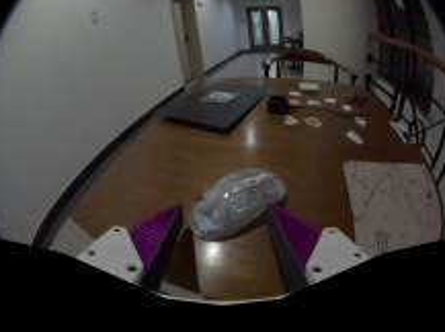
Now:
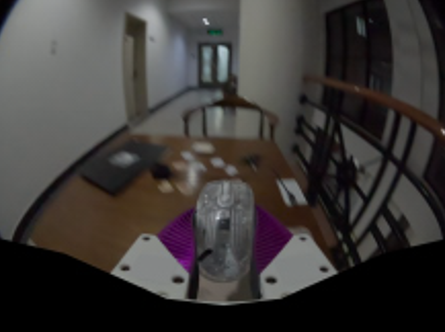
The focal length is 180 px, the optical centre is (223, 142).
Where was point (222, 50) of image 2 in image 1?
[271, 14]
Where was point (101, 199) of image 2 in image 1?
[208, 139]
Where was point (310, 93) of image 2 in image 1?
[375, 53]
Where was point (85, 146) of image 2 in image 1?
[141, 111]
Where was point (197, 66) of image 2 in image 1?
[248, 30]
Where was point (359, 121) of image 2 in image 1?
[410, 92]
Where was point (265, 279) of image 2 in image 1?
on the gripper
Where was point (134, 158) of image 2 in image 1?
[235, 96]
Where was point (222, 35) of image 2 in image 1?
[269, 0]
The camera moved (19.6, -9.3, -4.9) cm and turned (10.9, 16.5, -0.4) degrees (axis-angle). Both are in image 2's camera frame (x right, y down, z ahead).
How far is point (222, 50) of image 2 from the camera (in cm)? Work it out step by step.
In image 1: (271, 14)
Lens distortion: too large to triangulate
Estimated depth ≈ 637.6 cm
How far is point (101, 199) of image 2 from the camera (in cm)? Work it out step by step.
In image 1: (208, 139)
Lens distortion: too large to triangulate
Estimated depth ≈ 37.8 cm
